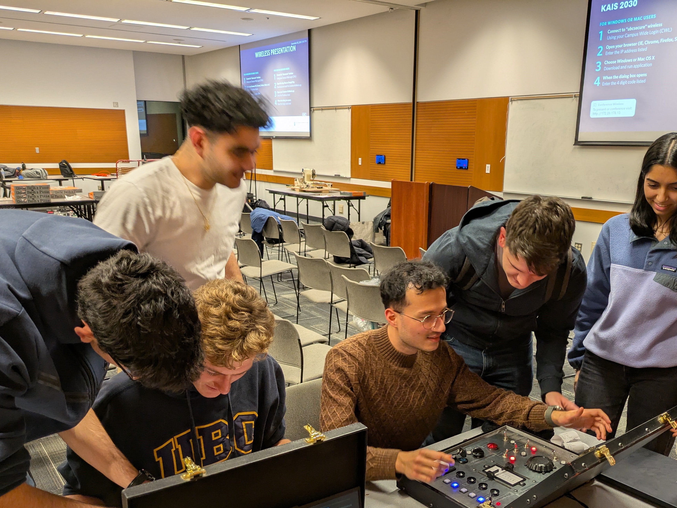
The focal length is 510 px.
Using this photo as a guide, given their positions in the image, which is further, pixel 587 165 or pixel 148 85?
pixel 148 85

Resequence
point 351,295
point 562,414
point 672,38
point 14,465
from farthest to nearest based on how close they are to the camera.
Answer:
point 672,38, point 351,295, point 562,414, point 14,465

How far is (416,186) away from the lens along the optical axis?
4971 millimetres

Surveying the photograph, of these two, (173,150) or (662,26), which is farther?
(173,150)

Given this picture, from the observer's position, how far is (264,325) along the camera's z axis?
3.79ft

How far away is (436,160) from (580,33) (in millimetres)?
2465

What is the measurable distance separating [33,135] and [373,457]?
1237 centimetres

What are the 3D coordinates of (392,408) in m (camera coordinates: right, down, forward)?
(0.16, 0.46, 1.48)

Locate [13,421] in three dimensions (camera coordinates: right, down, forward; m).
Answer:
(-0.49, 0.26, 0.82)

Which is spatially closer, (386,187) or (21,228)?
(21,228)

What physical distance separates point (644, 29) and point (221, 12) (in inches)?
227

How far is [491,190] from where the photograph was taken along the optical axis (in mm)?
6358

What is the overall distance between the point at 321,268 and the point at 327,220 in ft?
6.58

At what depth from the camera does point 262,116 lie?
1.53 m

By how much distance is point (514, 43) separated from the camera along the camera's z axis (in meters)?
5.82

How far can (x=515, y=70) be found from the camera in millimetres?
5856

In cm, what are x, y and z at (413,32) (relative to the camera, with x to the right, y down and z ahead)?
(106, -313, 707)

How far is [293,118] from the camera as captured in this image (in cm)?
952

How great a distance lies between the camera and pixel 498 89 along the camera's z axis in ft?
20.0

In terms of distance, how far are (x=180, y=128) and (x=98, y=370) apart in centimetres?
1289

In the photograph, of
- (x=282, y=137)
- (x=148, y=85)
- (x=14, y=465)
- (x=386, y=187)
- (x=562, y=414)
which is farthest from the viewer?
(x=148, y=85)

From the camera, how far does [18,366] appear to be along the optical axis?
796mm

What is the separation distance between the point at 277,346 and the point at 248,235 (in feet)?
15.9
